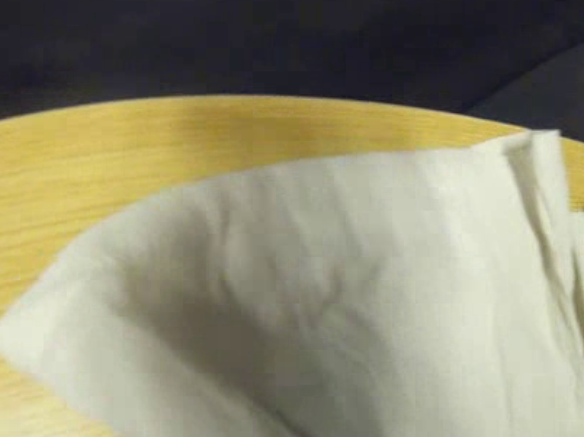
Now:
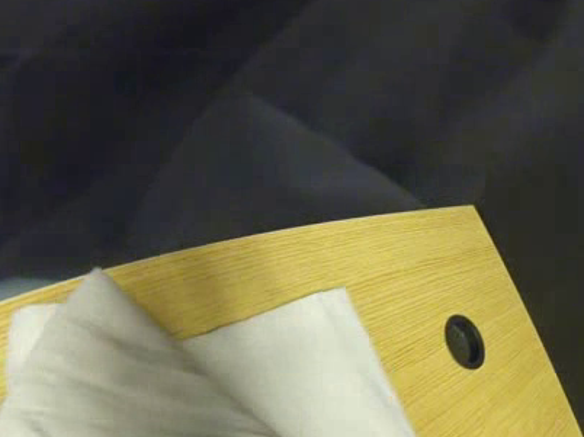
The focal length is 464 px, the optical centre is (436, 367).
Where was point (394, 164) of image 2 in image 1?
out of view
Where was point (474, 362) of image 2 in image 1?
out of view
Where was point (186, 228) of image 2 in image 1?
hidden
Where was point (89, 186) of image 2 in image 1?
[407, 91]
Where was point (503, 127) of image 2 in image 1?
out of view
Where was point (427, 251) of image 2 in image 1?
out of view
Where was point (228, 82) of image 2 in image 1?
[581, 41]
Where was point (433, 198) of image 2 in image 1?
out of view
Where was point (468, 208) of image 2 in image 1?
out of view
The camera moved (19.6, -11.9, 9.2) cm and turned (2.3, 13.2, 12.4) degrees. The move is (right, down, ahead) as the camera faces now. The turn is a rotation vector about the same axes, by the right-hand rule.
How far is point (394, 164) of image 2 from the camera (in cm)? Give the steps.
In image 1: out of view, so can't triangulate
Depth by eye ≈ 50.0 cm
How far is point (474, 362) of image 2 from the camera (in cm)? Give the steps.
In image 1: out of view, so can't triangulate
Depth by eye ≈ 48.0 cm
